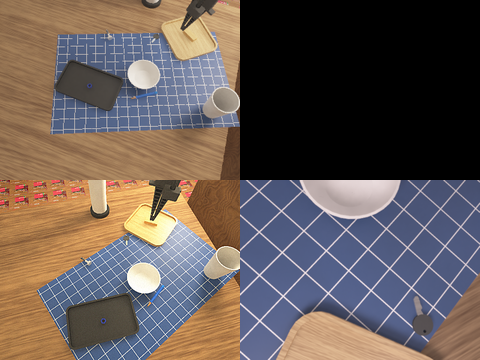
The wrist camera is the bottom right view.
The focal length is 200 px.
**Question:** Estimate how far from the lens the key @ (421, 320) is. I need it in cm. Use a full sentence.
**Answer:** Measured from the camera, the key @ (421, 320) is 25.8 centimetres away.

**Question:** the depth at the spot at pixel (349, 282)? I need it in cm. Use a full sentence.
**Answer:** The camera is separated from the spot at pixel (349, 282) by 25.7 centimetres.

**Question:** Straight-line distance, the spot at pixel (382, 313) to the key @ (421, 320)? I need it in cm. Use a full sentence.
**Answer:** As the crow flies, the spot at pixel (382, 313) to the key @ (421, 320) is 5.1 centimetres.

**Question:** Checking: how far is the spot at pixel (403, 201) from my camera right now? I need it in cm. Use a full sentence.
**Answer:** Relative to the camera, the spot at pixel (403, 201) sits at a depth of 28.1 centimetres.

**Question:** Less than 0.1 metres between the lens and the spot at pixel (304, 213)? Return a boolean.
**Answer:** False

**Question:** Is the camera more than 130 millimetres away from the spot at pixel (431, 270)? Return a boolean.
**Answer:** True

